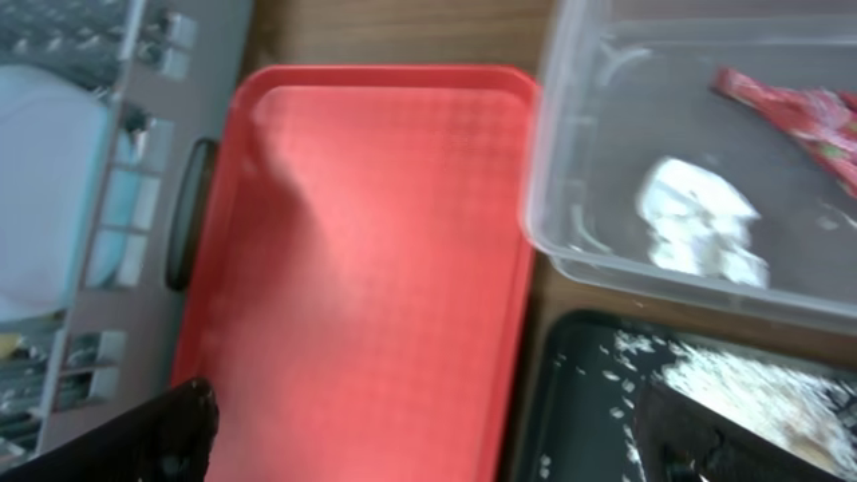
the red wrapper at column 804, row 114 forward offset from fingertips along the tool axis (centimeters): 19.6
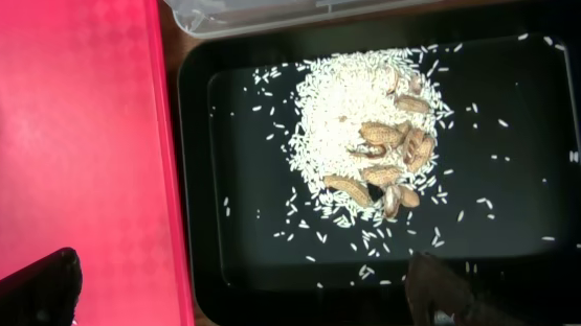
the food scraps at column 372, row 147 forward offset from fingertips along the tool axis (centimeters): 13.9
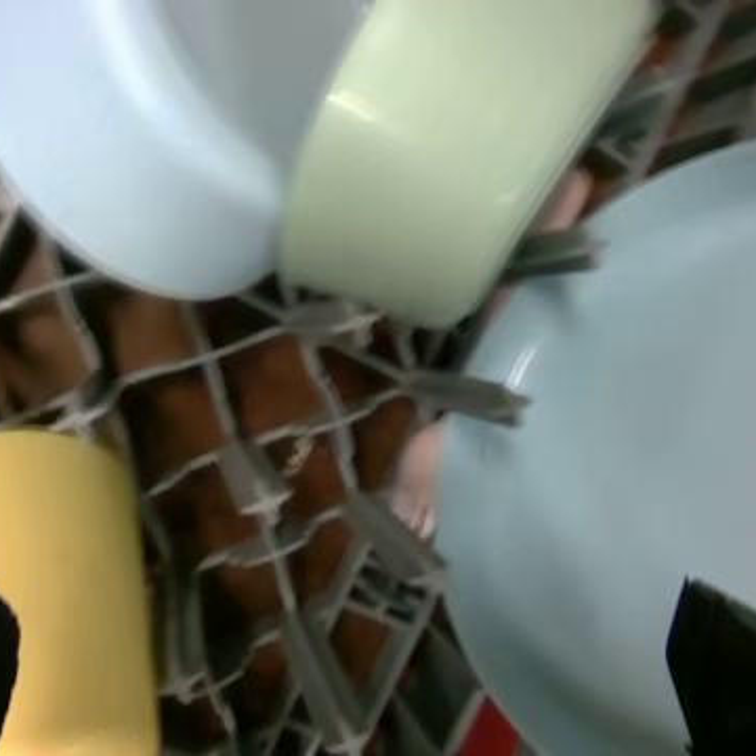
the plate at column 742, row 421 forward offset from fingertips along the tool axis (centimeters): 10.2
